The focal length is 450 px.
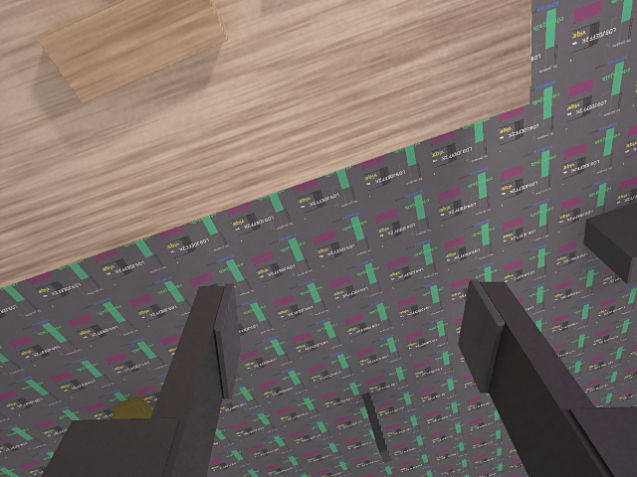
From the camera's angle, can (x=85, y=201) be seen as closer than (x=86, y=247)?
Yes

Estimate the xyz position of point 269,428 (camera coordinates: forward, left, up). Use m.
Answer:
(1.785, 0.194, -0.750)

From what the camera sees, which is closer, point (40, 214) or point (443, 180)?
point (40, 214)

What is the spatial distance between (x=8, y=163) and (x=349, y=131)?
25.0 cm

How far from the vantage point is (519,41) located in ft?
1.11

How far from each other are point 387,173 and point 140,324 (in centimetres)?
83.7

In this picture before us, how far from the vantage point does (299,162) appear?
1.196 ft

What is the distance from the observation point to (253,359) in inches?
59.93

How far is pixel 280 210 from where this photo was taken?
3.908 ft

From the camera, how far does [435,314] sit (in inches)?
61.25

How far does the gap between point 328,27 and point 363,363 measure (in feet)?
4.83

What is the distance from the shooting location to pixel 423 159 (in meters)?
1.18

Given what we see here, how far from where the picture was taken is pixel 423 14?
0.31 meters

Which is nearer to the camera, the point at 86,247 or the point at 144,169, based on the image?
the point at 144,169

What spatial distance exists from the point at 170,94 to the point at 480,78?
231 millimetres

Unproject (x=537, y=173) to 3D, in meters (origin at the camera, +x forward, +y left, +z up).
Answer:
(1.274, -0.616, 0.183)

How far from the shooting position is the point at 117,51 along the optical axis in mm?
272

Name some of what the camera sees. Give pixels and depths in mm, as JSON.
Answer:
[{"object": "block", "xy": [130, 42], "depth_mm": 271}]
